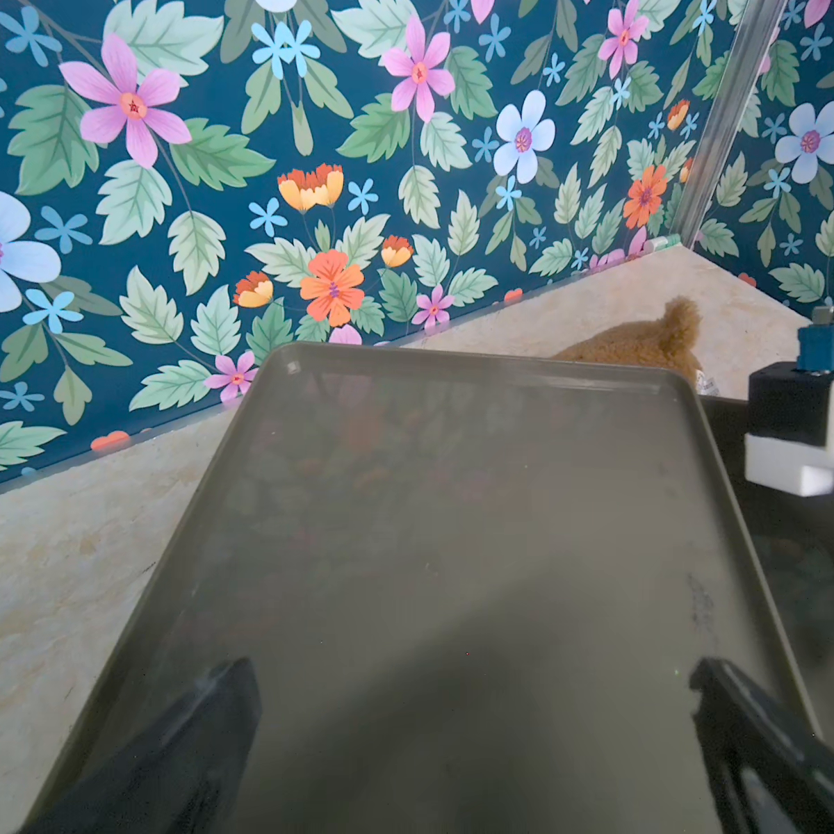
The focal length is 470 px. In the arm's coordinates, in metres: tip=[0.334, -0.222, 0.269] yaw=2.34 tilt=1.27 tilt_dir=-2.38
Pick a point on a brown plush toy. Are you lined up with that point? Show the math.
Brown plush toy: at (636, 342)
Going straight down, the gripper lands at: (476, 743)
Offset right in the image ~ 0.126 m
Offset up in the image ~ 0.271 m
Image right, in the arm's axes = (cos(yaw), sin(yaw)) = (cos(2.34), sin(2.34)) = (-0.696, 0.718)
Image up, in the arm's axes = (-sin(yaw), cos(yaw)) = (-0.718, -0.696)
Move = offset right * image right + offset up * image up = 0.126 * (-0.696, 0.718) + 0.271 * (-0.718, -0.696) = (-0.282, -0.098) m
New position = tip + move = (0.334, -0.222) + (-0.282, -0.098) = (0.052, -0.320) m
Length of the move = sqrt((-0.282)**2 + (-0.098)**2) = 0.299 m
Lined up (within 0.02 m)? 0.299 >= 0.02, so no
